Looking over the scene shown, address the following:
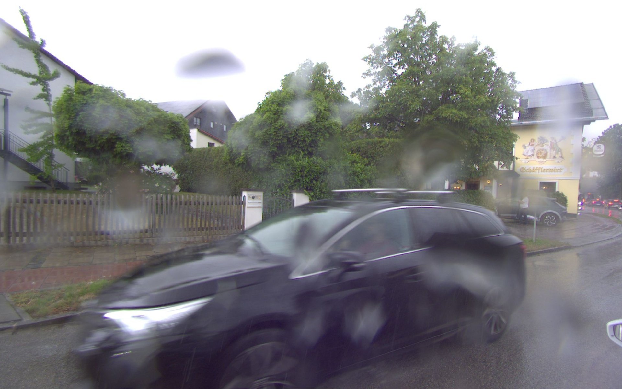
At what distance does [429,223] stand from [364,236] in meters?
0.94

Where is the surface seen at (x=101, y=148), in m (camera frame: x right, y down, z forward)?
(-7.27, -1.58, 10.93)

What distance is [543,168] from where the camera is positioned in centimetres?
2395

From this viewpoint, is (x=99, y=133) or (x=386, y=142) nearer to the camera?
(x=99, y=133)

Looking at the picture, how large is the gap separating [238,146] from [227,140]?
2.25 ft

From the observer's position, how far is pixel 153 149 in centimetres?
1058

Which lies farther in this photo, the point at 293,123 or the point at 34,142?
the point at 34,142

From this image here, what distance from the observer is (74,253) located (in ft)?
21.8

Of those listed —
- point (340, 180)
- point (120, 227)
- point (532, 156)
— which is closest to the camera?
point (120, 227)

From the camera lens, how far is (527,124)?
24.5 meters

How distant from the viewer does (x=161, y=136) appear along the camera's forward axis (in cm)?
1038

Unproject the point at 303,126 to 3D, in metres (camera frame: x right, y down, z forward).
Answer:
(-0.31, -1.99, 9.35)

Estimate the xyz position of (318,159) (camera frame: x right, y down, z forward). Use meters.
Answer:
(0.18, -1.10, 9.86)

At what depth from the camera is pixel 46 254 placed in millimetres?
6359

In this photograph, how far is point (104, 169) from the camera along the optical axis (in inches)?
736

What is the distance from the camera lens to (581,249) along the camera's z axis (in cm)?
985

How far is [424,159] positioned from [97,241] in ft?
38.4

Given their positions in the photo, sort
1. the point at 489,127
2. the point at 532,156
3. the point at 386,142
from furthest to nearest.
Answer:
1. the point at 532,156
2. the point at 489,127
3. the point at 386,142

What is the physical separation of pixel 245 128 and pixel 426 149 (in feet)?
24.8

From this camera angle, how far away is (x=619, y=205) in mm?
44834

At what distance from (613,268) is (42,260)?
1187 cm

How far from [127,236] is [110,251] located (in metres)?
0.45
